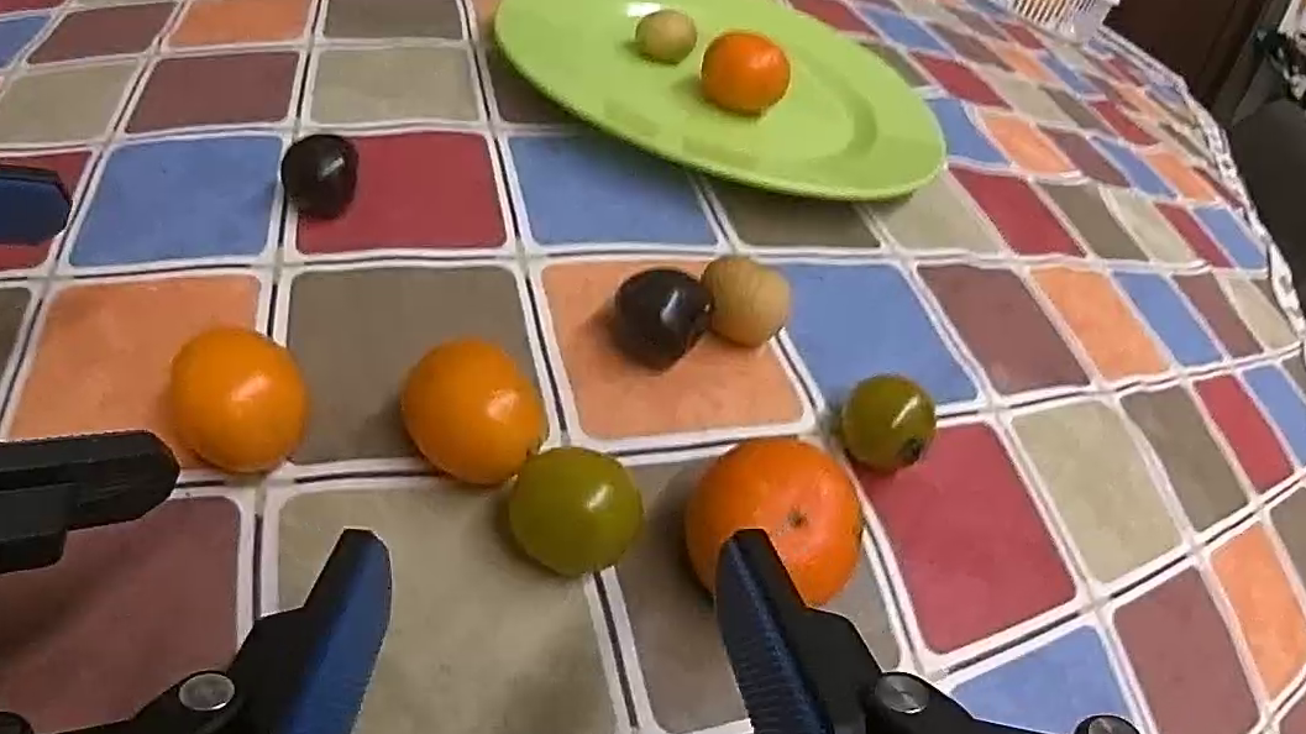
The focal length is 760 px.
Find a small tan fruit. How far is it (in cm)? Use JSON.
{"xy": [750, 294], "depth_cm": 21.5}
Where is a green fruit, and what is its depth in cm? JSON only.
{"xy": [572, 506], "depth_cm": 15.7}
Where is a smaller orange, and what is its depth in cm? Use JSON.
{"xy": [476, 417], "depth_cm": 16.5}
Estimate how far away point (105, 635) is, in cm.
13.5
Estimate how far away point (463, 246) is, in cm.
24.0
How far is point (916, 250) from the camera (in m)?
0.288
